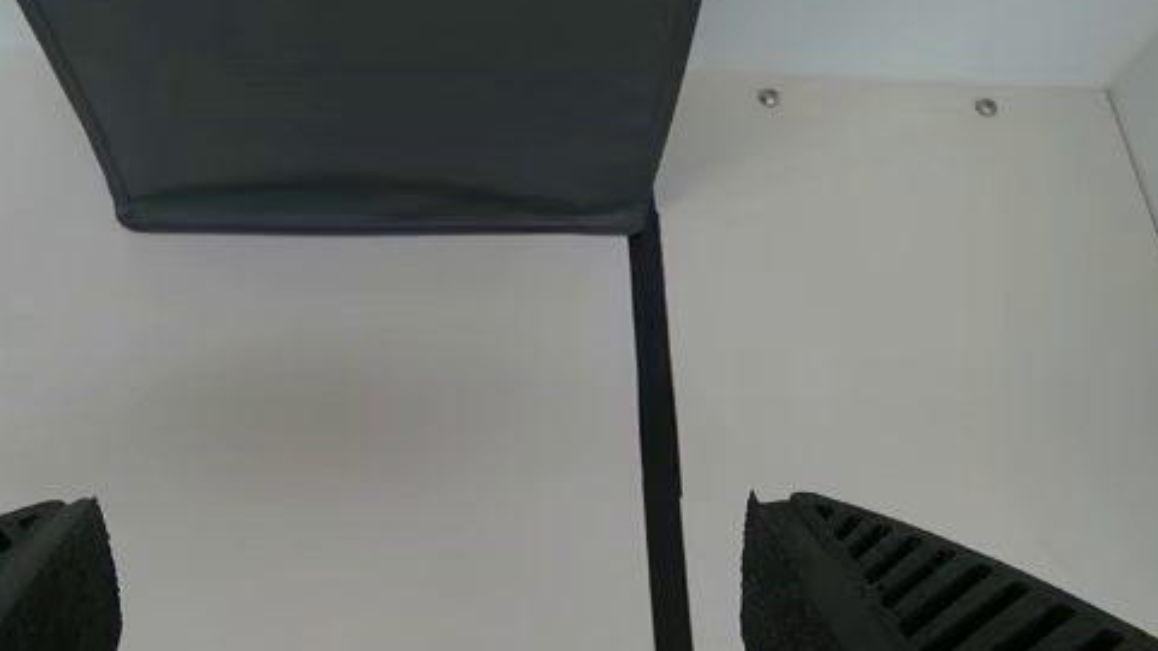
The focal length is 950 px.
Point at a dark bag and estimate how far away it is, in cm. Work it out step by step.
Position in the image: (284, 56)
Endpoints: (51, 60), (683, 60)
Size in pixels = 683 - 51 = 632 px
Real size ≈ 28.9 cm
Distance from the camera = focal length × real size / size in pixels = 950 × 28.9 / 632 = 43.4 cm
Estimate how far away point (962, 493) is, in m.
0.479
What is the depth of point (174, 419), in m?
0.477
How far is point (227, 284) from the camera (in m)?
0.513
